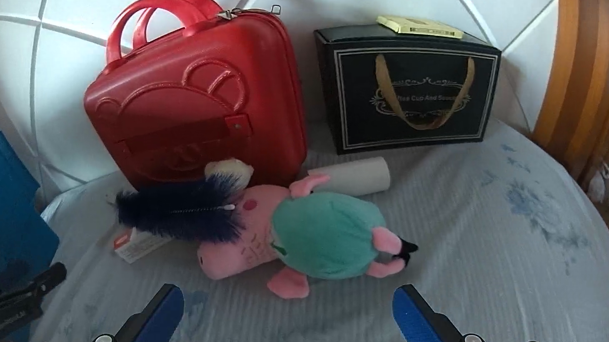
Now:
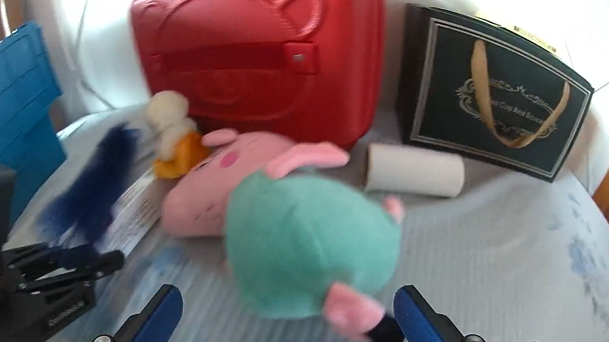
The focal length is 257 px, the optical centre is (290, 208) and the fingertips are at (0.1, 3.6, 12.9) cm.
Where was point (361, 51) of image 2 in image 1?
[282, 108]
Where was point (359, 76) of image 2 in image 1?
[286, 126]
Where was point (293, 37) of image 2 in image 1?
[229, 112]
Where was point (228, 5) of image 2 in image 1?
[170, 95]
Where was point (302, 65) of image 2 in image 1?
[241, 131]
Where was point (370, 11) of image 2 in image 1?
[281, 73]
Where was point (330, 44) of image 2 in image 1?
[258, 110]
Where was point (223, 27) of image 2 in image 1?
[171, 113]
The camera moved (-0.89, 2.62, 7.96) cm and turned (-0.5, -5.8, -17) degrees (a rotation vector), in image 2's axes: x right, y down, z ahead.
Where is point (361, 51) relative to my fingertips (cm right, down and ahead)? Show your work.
Same point in image 1: (282, 108)
Lens distortion: too large to triangulate
Estimated depth ≈ 17.8 cm
Right of the camera ≈ 5.9 cm
Down from the camera ≈ -13.0 cm
From the fingertips = (right, down, depth) - fingertips = (5.9, -13.0, 17.8) - (0.1, 3.6, 12.9) = (5.8, -16.6, 4.9) cm
Between the fingers? no
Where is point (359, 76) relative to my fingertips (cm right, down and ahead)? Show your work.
Same point in image 1: (286, 126)
Lens distortion: too large to triangulate
Estimated depth ≈ 19.4 cm
Right of the camera ≈ 5.9 cm
Down from the camera ≈ -11.3 cm
From the fingertips = (right, down, depth) - fingertips = (5.9, -11.3, 19.4) - (0.1, 3.6, 12.9) = (5.8, -14.9, 6.5) cm
Between the fingers? no
